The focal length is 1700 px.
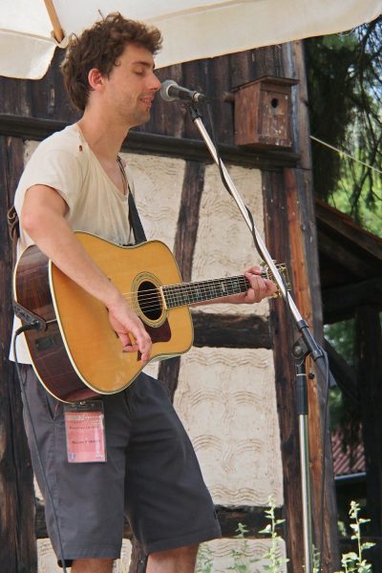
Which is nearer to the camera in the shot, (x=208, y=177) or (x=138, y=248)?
(x=138, y=248)

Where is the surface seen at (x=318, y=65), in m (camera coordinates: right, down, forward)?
(0.94, -1.62, 12.53)

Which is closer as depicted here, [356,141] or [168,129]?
[168,129]

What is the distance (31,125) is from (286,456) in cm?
217

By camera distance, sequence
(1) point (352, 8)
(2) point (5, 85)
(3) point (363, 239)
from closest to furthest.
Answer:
(1) point (352, 8)
(2) point (5, 85)
(3) point (363, 239)

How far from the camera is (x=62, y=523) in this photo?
4769 millimetres

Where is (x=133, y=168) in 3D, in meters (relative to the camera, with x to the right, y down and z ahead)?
(-0.28, -0.58, 8.32)

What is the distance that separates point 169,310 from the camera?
5.53 meters

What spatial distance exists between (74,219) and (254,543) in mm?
3604

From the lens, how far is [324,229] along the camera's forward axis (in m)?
12.2

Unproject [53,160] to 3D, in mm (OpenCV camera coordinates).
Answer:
(-399, -366, 4963)

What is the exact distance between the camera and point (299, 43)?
9.49m

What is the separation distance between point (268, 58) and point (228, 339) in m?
1.72

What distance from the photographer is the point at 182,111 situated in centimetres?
873

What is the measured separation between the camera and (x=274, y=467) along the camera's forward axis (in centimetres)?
855

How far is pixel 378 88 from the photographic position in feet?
40.8

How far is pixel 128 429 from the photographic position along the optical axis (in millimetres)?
5065

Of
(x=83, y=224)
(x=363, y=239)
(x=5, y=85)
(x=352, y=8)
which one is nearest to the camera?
(x=83, y=224)

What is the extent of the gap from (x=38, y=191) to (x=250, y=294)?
1.20 meters

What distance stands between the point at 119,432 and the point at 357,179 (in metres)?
8.40

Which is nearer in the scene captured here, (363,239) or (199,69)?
(199,69)

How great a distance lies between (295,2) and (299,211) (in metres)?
2.64

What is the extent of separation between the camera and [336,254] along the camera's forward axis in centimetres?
1269
